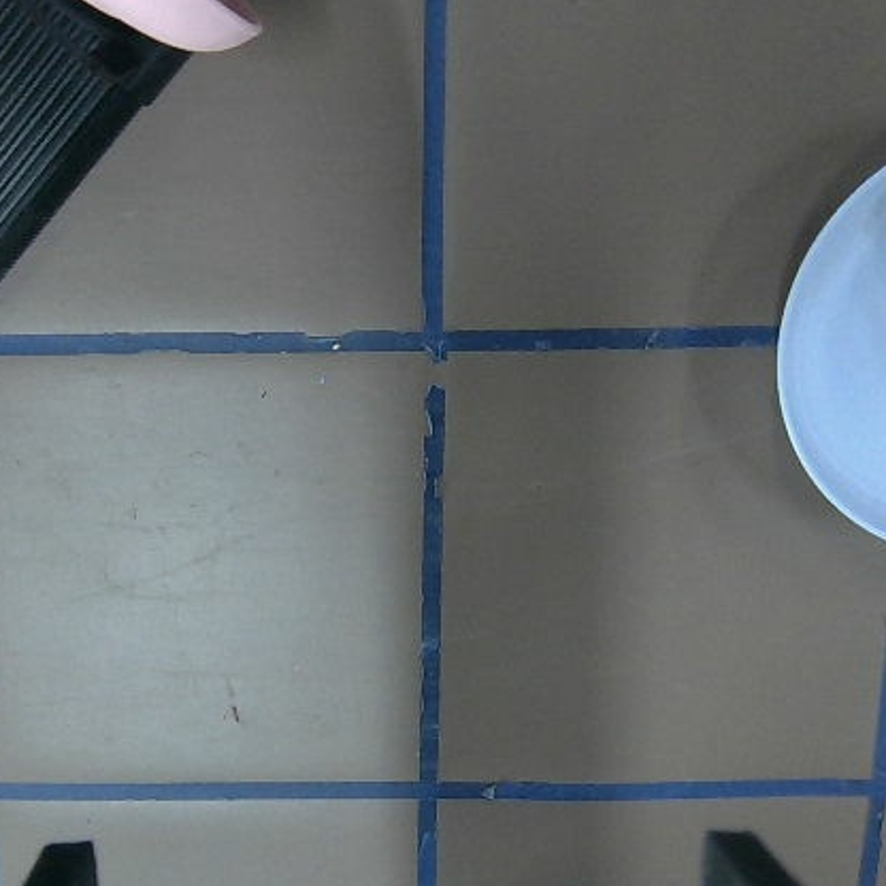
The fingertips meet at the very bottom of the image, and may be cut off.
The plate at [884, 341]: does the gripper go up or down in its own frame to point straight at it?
up
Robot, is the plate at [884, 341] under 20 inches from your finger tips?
yes
